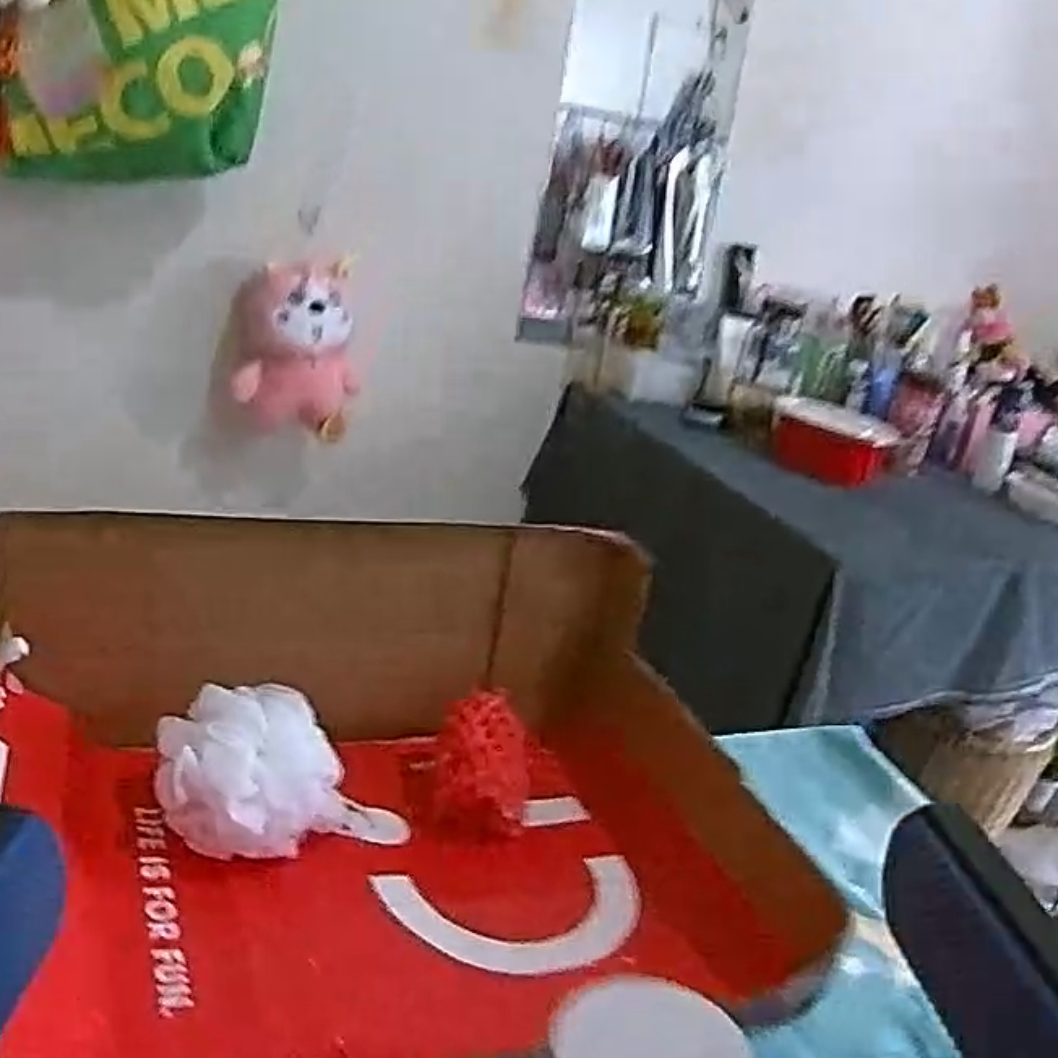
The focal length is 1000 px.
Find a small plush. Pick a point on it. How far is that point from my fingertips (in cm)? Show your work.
Where the fingertips would meet: at (467, 787), depth ≈ 13.1 cm
Small plush: at (292, 320), depth ≈ 128.2 cm
Ahead = object depth − fingertip depth = 128.2 − 13.1 = 115.1 cm
Right of the fingertips ≈ -23.2 cm
Down from the fingertips ≈ -30.8 cm
Total distance = √(ahead² + right² + down²) = √(115.1² + (-23.2)² + (-30.8)²) = 121.4 cm
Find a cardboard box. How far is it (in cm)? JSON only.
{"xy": [193, 972], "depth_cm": 38.7}
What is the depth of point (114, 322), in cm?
129.2
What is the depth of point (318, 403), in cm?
134.5
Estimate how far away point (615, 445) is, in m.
1.377
